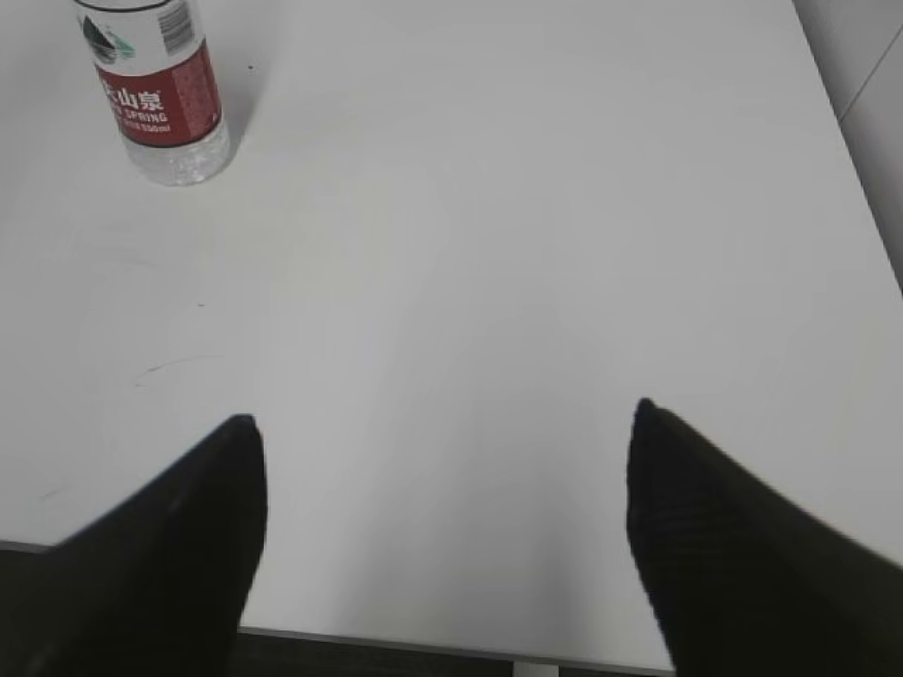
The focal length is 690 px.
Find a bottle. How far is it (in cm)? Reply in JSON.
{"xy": [153, 88], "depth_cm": 38.8}
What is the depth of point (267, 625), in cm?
30.4
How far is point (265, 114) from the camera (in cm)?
50.4
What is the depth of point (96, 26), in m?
0.361
